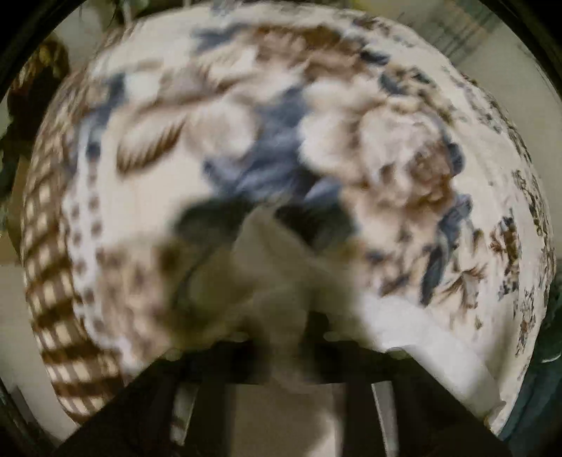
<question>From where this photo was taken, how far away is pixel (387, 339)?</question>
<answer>Looks like 12.7 centimetres.</answer>
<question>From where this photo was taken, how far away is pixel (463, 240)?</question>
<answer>Looks like 16.4 centimetres.</answer>
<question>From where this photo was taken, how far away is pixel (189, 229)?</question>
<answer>Looks like 11.1 centimetres.</answer>
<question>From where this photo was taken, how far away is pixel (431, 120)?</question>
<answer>Looks like 18.9 centimetres.</answer>
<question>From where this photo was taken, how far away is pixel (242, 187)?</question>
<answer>Looks like 12.2 centimetres.</answer>
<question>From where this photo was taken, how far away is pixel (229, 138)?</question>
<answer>Looks like 12.7 centimetres.</answer>
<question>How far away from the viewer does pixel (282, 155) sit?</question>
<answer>Maybe 13.2 centimetres.</answer>
